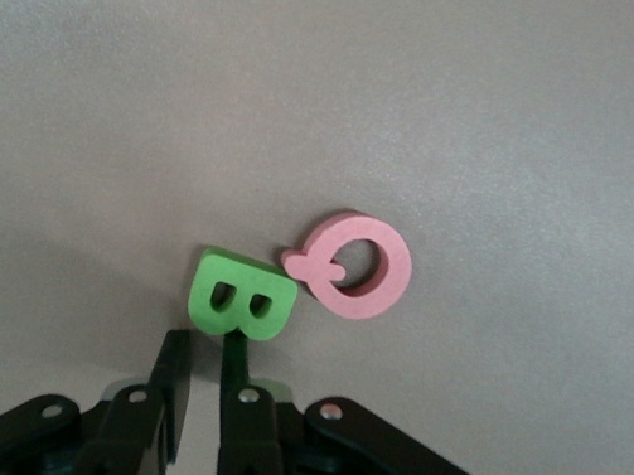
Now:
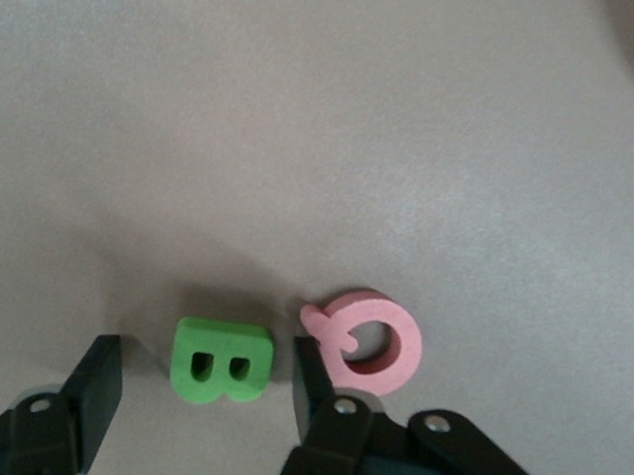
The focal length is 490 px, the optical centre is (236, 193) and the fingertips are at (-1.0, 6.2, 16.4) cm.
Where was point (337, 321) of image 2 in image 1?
[316, 254]
